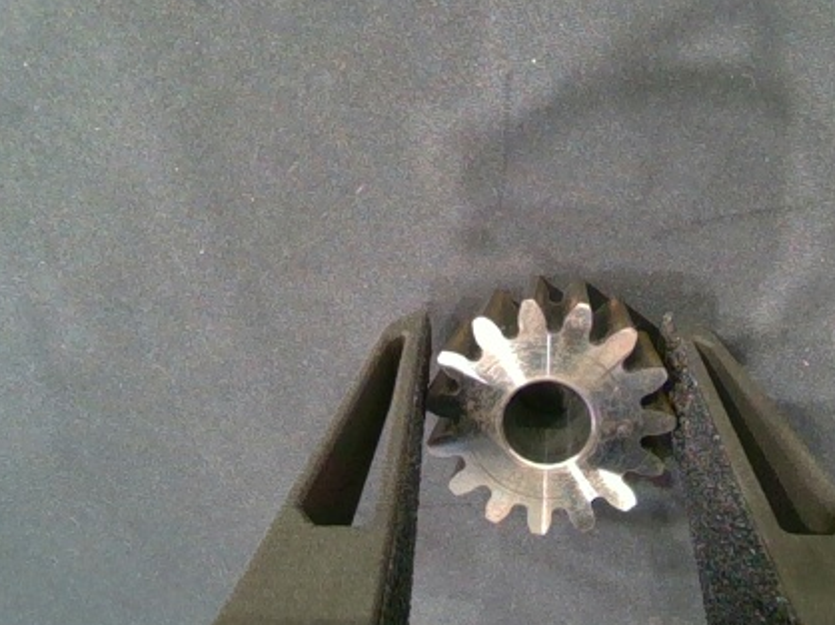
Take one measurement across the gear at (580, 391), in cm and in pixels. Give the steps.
Actual size ≈ 4.0 cm
Opposite edges: (451, 456), (657, 354)
Size in pixels = √((657 - 451)² + (456 - 354)²) = 230 px
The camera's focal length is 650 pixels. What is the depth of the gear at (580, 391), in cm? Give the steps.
Distance = focal length × actual size / size in pixels = 650 × 4.0 / 230 = 11.3 cm
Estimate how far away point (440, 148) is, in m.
0.119
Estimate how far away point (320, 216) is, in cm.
12.5
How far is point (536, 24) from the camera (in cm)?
11.1
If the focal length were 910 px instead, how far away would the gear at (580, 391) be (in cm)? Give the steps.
Distance = focal length × actual size / size in pixels = 910 × 4.0 / 230 = 15.8 cm
